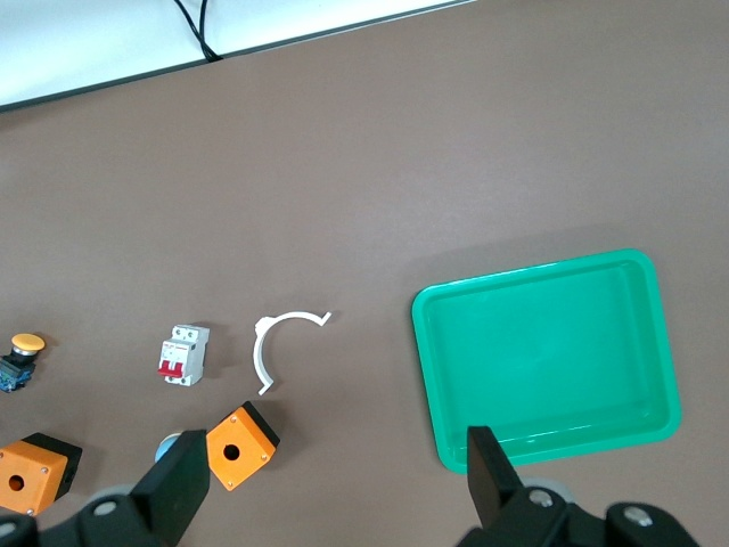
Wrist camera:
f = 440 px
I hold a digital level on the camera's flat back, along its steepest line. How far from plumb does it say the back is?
about 87 deg
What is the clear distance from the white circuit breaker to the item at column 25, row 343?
about 20.3 centimetres
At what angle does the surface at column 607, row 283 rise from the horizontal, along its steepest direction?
about 1 deg
